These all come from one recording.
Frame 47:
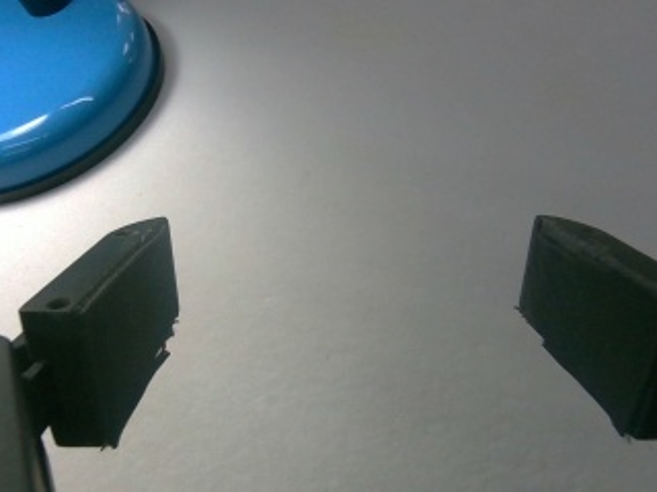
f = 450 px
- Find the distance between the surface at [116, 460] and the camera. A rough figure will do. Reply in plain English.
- Around 0.14 m.
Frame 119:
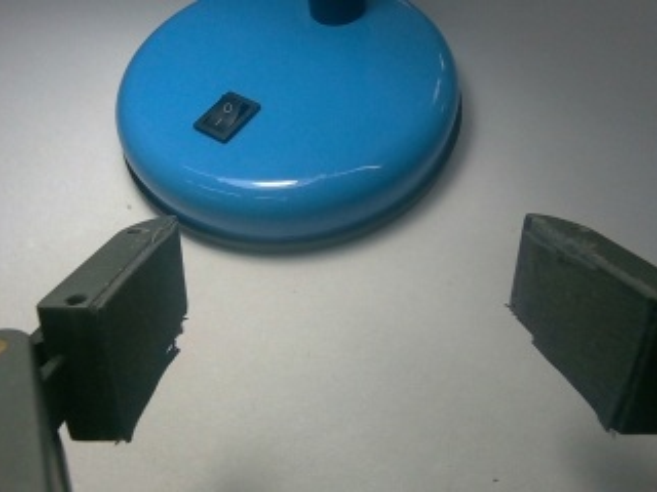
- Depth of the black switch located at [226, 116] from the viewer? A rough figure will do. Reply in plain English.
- About 0.16 m from the camera.
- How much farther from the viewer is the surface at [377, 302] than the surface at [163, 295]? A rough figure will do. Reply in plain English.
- 0.07 m behind.
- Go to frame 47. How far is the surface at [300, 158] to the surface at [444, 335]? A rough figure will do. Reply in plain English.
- I'd say 0.09 m.
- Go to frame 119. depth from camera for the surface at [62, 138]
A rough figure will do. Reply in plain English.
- 0.19 m from the camera.
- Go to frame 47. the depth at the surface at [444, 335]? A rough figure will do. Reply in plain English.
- 0.15 m or so.
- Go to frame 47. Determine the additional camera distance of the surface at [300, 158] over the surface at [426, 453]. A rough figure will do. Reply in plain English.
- That's about 0.06 m.
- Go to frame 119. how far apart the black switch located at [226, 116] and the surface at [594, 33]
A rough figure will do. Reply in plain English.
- Approximately 0.18 m.
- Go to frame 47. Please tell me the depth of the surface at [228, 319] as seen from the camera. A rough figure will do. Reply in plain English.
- Roughly 0.16 m from the viewpoint.
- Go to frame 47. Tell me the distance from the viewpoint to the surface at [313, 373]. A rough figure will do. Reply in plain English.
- Looks like 0.15 m.
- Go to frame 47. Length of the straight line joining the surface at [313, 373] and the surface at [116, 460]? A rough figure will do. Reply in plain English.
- 0.07 m or so.
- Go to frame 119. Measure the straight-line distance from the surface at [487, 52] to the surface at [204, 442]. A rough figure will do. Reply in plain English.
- Roughly 0.20 m in a straight line.
